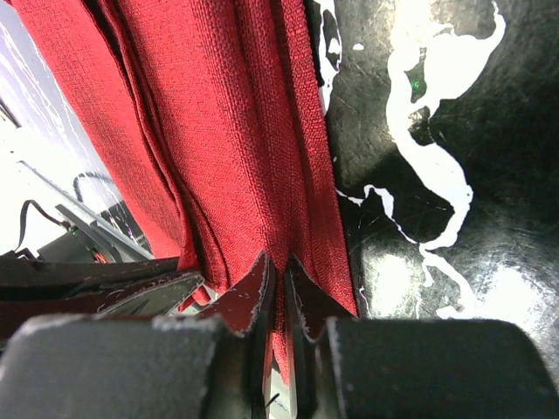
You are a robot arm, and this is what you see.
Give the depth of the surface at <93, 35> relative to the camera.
0.144 meters.
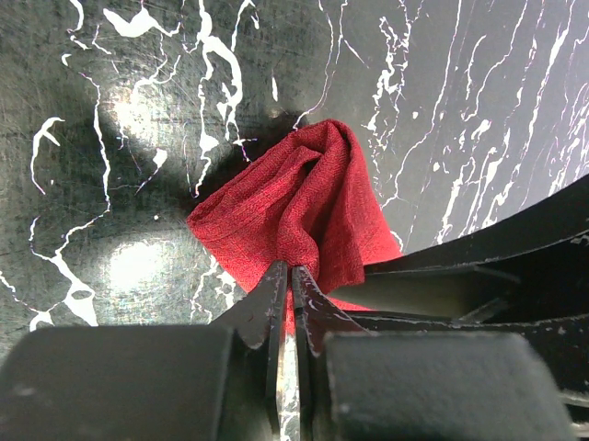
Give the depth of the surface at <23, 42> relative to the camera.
0.110 meters.
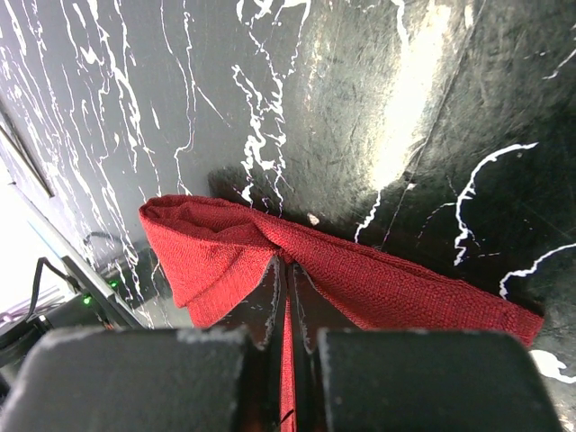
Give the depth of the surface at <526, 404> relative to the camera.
0.029 meters.
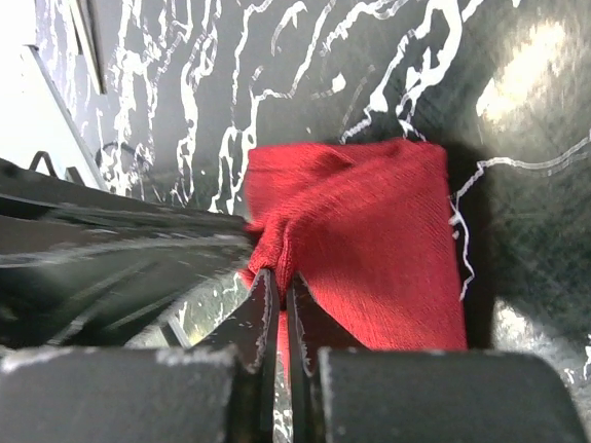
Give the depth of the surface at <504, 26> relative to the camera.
0.116 meters.
